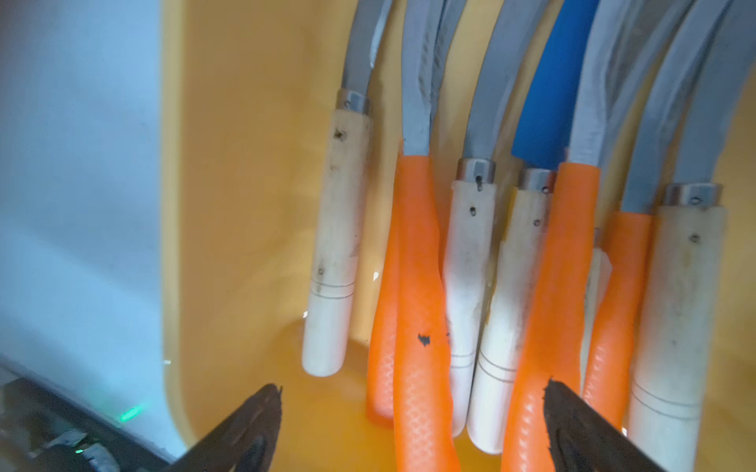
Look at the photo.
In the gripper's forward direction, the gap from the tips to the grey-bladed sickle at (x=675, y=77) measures 5.9 centimeters.
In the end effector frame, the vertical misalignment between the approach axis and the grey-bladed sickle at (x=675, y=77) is 9.6 centimeters up.
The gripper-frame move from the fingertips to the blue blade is 6.4 centimeters to the right, 7.4 centimeters up and 6.3 centimeters forward.
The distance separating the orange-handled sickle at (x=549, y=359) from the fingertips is 6.5 centimeters.
